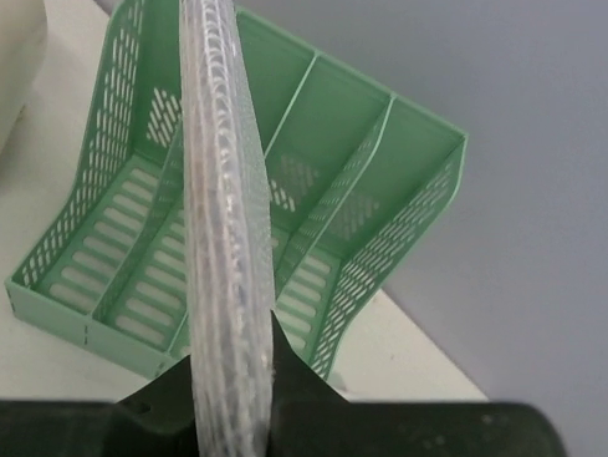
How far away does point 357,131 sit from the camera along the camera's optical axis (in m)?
0.499

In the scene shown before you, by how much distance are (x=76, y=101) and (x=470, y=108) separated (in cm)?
50.5

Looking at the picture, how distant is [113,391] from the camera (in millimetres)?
488

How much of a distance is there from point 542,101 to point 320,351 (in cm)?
33.7

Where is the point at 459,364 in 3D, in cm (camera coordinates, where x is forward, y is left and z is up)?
(67.5, -21.5, -18.8)

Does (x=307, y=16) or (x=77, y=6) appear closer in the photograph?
(x=307, y=16)

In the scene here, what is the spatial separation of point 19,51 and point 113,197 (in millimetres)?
194

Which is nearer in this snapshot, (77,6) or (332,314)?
(332,314)

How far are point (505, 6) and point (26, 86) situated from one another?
46.4cm

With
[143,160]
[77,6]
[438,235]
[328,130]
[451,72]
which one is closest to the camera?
[451,72]

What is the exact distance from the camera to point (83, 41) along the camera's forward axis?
71.7 centimetres

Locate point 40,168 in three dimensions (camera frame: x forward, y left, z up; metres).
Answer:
(0.586, 0.326, 0.074)

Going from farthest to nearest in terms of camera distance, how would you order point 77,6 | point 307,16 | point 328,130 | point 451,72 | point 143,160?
point 77,6 → point 143,160 → point 307,16 → point 328,130 → point 451,72

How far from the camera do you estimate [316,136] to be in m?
0.522

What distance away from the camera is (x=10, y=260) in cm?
51.6

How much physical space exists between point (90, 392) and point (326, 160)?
1.153 ft

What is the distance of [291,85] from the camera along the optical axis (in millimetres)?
480

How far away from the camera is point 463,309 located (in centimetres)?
62.5

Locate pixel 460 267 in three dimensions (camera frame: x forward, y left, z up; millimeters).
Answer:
(594, -187, -47)

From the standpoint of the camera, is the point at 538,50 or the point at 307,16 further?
the point at 307,16

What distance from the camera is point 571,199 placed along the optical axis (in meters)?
0.471

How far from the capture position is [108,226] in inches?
22.75

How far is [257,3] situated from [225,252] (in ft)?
1.845
